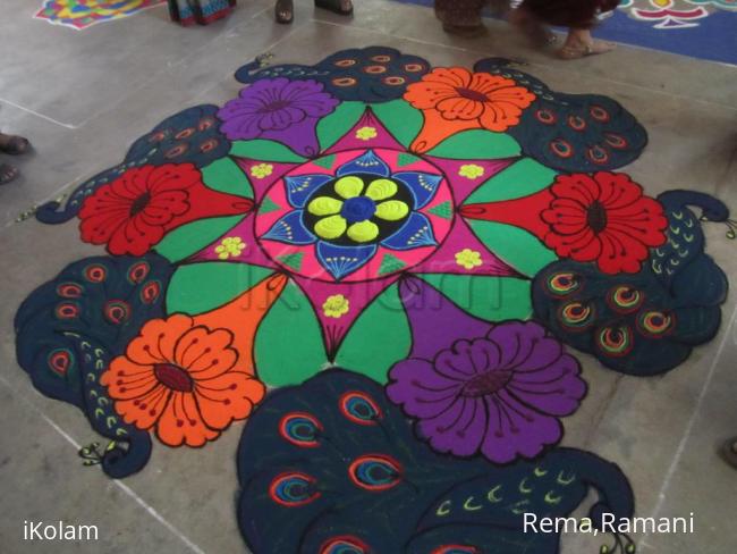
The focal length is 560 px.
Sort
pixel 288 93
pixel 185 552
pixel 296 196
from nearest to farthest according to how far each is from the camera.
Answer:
pixel 185 552
pixel 296 196
pixel 288 93

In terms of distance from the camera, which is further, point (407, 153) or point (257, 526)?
point (407, 153)

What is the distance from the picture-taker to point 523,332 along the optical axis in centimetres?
158

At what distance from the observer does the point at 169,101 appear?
2.52 m

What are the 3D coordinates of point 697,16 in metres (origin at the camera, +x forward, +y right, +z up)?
(2.76, 1.62, 1.28)

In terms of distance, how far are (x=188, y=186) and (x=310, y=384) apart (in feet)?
3.27

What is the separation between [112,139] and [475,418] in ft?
6.19

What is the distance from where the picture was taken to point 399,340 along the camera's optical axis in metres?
1.59

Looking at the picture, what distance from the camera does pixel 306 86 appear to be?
2502 mm

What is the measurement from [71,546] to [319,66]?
214 centimetres

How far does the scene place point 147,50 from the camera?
9.41ft

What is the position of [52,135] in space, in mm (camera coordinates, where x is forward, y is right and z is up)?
(2408, -1354, 605)

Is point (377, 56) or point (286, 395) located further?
point (377, 56)

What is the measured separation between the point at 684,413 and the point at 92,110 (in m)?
2.55

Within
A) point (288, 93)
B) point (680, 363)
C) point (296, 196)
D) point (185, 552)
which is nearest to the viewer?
point (185, 552)

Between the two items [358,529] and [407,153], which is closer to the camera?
[358,529]

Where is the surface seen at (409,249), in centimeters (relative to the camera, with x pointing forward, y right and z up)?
(181, 13, 9)

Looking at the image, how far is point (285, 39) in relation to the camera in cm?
285

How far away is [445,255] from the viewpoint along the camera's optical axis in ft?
5.85

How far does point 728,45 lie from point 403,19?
1.51 metres

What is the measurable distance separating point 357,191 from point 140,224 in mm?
778

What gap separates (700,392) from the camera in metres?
1.43

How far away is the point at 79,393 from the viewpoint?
1555mm
